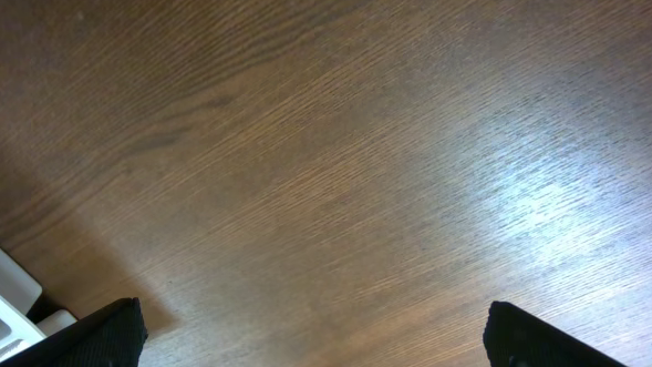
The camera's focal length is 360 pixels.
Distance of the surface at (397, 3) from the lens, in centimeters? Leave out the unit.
21.5
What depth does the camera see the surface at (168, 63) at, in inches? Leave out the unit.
9.2
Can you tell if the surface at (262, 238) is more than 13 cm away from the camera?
yes
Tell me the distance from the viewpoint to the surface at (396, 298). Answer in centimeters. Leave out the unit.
30.2
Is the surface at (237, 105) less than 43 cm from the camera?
yes
